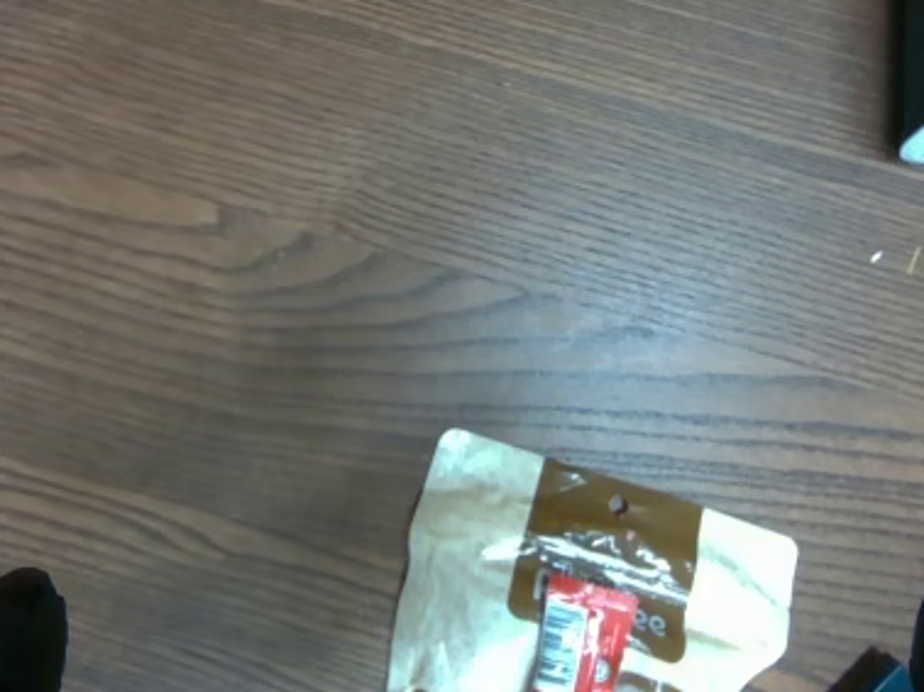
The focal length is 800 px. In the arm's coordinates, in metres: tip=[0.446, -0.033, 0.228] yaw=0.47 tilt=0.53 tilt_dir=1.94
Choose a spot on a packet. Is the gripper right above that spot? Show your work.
Packet: at (526, 519)
Going straight down, the gripper lands at: (443, 459)
Error right in the picture ≈ 0.033 m
Error up in the picture ≈ -0.023 m
Picture right, in the arm's axes = (cos(yaw), sin(yaw)) = (cos(0.47), sin(0.47)) = (0.892, 0.453)
Picture up, in the arm's axes = (-sin(yaw), cos(yaw)) = (-0.453, 0.892)
Move = error right × picture right + error up × picture up = 0.033 × (0.892, 0.453) + (-0.023) × (-0.453, 0.892) = (0.040, -0.006) m
New position = tip + move = (0.446, -0.033) + (0.040, -0.006) = (0.486, -0.039) m
Length of the move = √(0.040² + (-0.006)²) = 0.040 m
Lined up (within 0.02 m)? 0.040 ≥ 0.02, so no
